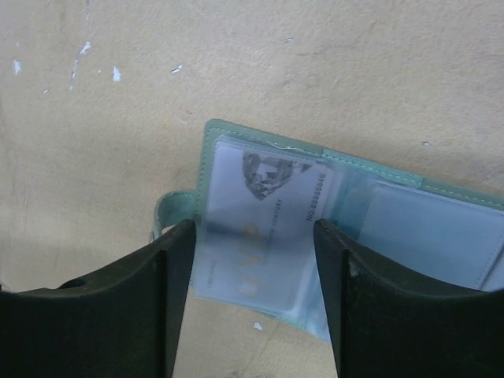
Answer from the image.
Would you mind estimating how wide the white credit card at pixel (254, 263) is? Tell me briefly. The width across the white credit card at pixel (254, 263) works out to 5.5 centimeters.
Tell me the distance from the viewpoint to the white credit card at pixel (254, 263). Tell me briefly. The camera sees the white credit card at pixel (254, 263) at a depth of 16.3 centimeters.
